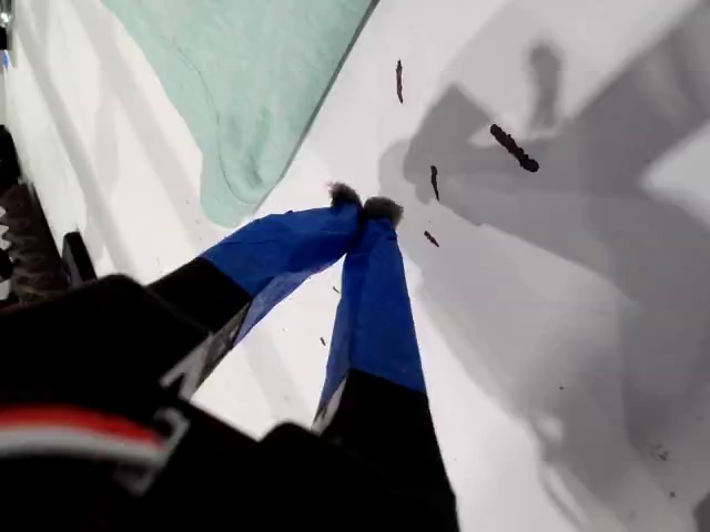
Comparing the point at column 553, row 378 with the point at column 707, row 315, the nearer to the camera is the point at column 707, row 315.
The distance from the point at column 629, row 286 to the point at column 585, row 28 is 50 millimeters.
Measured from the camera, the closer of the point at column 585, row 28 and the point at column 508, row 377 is the point at column 585, row 28.
